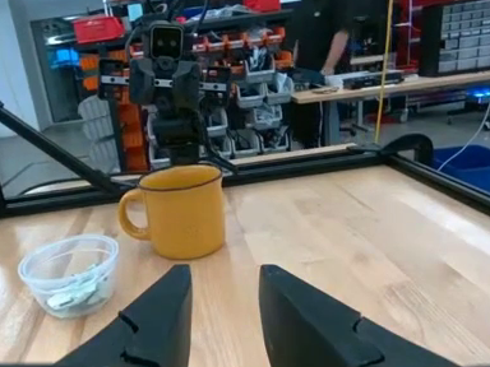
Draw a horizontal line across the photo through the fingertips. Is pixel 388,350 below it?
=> Yes.
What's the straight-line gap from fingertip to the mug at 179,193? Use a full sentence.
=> The gap from the gripper tips to the mug at 179,193 is around 364 mm.
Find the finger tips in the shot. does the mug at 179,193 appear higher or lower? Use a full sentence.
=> In the shot, the mug at 179,193 appears higher than the finger tips.
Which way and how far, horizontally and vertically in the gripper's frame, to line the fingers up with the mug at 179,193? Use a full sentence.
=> Aligning the claw with the mug at 179,193 in the gripper's own frame takes 16 mm to the left and 89 mm down.
